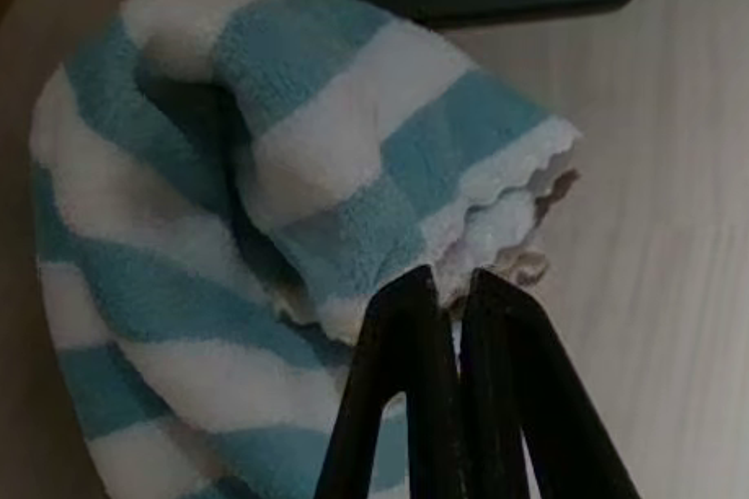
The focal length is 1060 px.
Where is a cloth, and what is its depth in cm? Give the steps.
Pixel: (255, 220)
Edges: (76, 411), (431, 31)
Apparent size = √((431 - 76)² + (411 - 31)²) = 520 px
True size ≈ 17.6 cm
Depth = focal length × true size / apparent size = 1060 × 17.6 / 520 = 35.9 cm
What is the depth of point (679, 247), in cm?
38.4
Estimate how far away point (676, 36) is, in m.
0.438
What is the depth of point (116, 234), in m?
0.299
